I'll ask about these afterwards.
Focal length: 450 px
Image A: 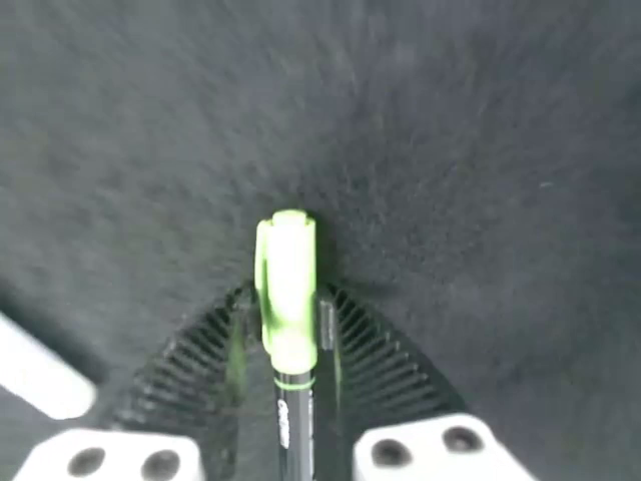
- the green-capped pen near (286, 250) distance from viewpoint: 114 millimeters
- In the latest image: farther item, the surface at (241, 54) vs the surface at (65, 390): The surface at (65, 390)
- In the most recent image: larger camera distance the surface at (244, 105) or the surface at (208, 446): The surface at (244, 105)
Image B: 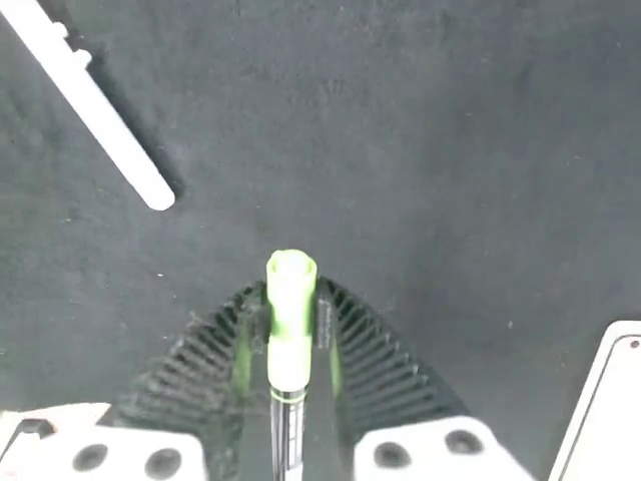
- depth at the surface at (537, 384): 263 millimeters
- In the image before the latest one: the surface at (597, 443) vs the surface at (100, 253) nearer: The surface at (100, 253)
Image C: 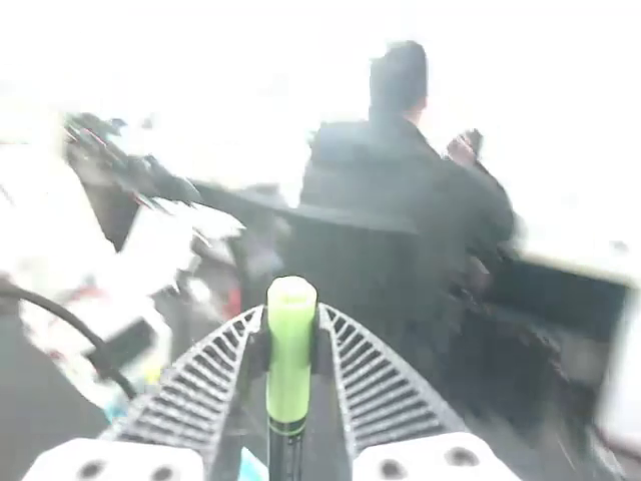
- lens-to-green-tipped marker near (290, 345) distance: 124 millimeters
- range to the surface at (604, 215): 1163 millimeters
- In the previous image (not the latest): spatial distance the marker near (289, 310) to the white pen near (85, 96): 131 millimeters
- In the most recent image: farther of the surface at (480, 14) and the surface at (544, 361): The surface at (480, 14)
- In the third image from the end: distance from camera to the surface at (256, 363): 134 millimeters
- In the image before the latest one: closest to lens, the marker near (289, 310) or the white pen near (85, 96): The marker
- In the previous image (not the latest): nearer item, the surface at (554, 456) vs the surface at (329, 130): The surface at (329, 130)
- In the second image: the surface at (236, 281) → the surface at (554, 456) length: 231 millimeters
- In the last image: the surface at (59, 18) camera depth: 1882 millimeters
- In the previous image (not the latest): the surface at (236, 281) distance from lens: 230 millimeters
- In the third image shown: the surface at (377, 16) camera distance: 1711 millimeters
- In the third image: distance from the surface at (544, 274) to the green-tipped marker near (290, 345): 1107 millimeters
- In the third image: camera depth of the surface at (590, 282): 1060 millimeters
